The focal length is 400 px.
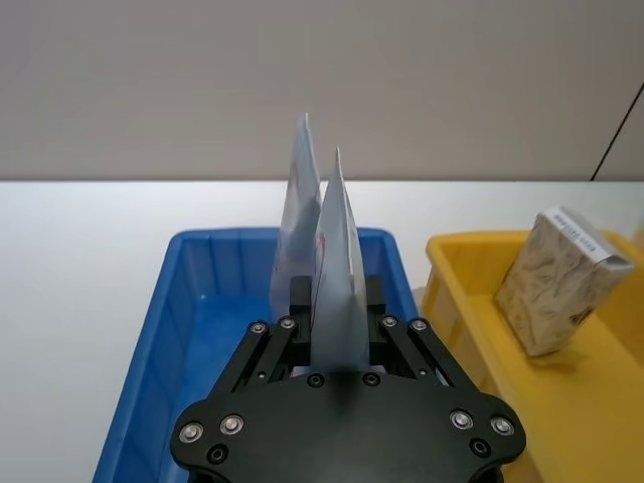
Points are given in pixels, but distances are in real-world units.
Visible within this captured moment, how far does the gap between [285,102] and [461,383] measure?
1.278ft

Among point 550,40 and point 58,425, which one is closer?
point 58,425

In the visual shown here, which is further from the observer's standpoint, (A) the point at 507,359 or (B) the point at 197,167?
(B) the point at 197,167

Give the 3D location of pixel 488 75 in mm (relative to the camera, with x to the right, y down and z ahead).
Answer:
(197, -197, 463)

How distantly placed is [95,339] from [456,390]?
1.082 ft

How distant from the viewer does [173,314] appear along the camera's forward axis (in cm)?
31.7

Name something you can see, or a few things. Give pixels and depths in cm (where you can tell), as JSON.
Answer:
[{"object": "blue bin", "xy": [176, 303], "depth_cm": 32.7}, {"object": "pouch", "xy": [338, 256]}]

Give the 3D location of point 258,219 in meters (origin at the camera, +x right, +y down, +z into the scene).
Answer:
(-0.074, -0.027, 0.470)

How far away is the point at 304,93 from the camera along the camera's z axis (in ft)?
1.457

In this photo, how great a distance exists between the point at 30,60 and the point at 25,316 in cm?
25.0

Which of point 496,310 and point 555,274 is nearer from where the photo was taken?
point 555,274

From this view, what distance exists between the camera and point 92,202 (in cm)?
46.6

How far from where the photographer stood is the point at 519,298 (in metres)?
0.352

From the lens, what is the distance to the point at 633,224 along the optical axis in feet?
1.738

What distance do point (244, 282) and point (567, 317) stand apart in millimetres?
280

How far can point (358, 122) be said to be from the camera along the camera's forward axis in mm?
478

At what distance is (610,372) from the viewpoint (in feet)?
1.112

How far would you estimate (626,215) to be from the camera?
0.546 m
